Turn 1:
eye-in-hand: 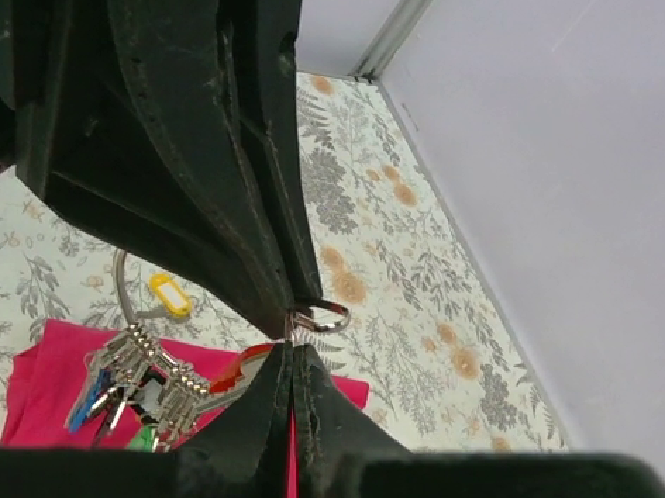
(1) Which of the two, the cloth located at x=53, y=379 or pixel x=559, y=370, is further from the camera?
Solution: pixel x=559, y=370
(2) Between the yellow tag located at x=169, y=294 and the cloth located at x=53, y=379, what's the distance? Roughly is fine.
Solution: approximately 14 centimetres
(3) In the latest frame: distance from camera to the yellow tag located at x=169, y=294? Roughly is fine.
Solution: approximately 51 centimetres
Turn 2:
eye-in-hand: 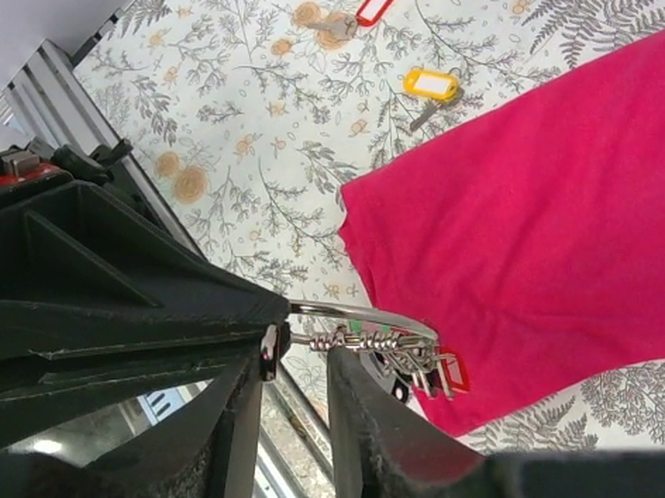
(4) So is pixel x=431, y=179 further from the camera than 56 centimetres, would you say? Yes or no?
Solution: no
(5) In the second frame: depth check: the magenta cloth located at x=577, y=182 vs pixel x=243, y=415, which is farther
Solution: the magenta cloth located at x=577, y=182
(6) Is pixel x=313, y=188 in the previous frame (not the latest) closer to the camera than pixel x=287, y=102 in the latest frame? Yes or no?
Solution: no
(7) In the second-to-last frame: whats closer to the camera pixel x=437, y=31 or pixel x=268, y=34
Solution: pixel x=268, y=34
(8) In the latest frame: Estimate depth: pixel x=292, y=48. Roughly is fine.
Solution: approximately 55 centimetres
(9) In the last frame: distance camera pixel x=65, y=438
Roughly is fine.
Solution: approximately 51 centimetres
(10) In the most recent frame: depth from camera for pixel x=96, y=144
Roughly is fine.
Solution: approximately 60 centimetres
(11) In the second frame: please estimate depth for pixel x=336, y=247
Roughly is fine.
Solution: approximately 47 centimetres
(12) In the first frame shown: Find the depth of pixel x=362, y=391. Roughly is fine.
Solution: approximately 53 centimetres
